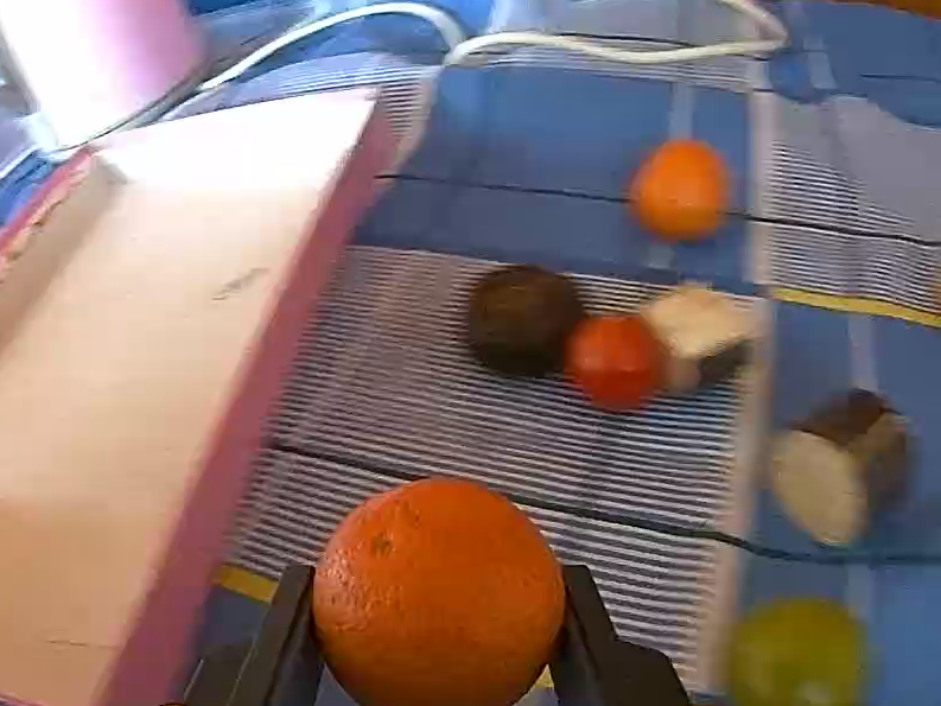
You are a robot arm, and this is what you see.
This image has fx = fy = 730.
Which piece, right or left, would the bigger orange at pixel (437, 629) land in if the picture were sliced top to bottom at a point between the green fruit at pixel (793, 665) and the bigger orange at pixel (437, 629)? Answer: Left.
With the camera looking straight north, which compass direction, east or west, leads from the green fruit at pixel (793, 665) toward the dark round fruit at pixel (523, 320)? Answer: West.
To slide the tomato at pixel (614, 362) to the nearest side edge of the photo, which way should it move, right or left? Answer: Right.
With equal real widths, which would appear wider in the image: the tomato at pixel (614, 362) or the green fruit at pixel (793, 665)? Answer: The green fruit.
